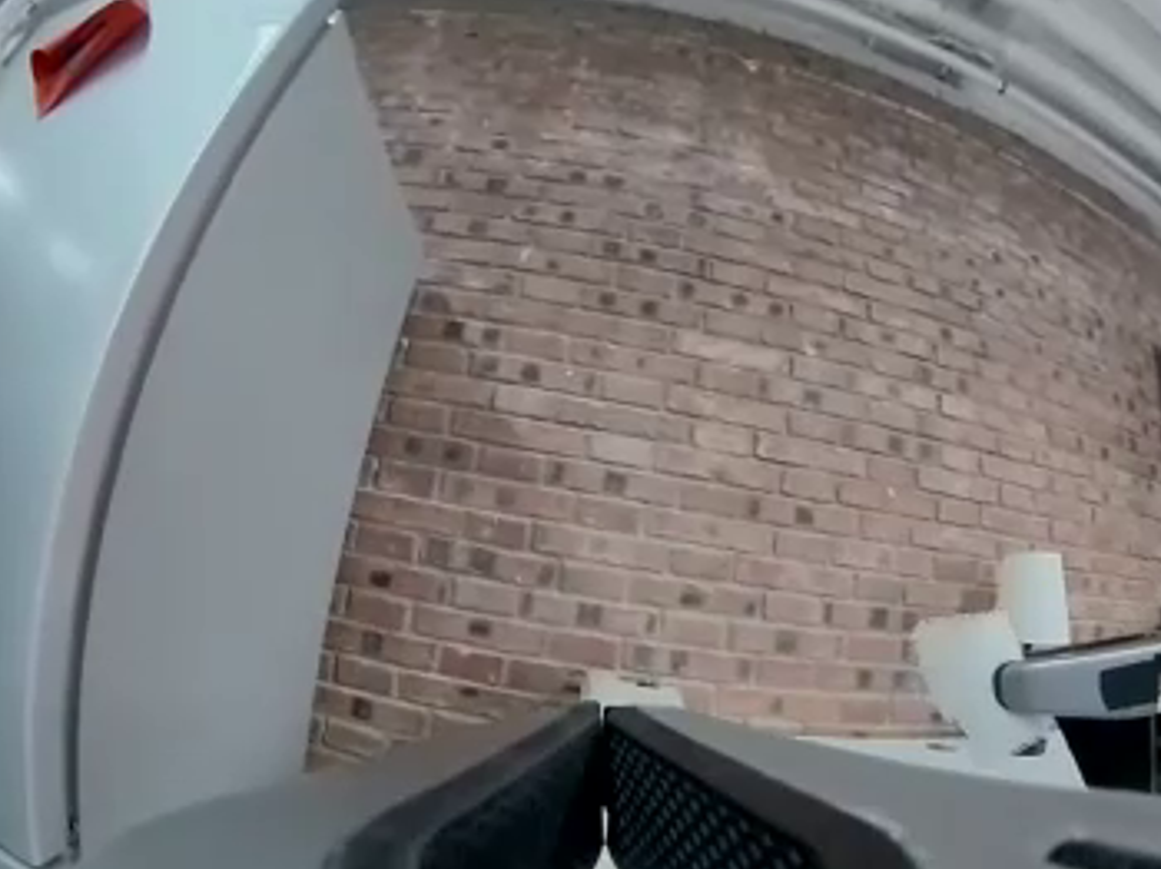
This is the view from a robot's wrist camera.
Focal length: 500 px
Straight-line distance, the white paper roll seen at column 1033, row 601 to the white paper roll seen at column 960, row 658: 82.9 centimetres.
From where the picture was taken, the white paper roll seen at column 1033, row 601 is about 73.6 centimetres away.
